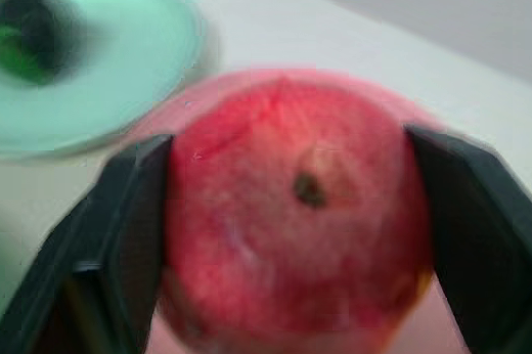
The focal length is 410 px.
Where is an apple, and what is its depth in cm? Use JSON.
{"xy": [299, 256], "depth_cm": 7.5}
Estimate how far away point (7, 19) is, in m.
0.253
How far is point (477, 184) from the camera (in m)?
0.068
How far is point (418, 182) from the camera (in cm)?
8.7
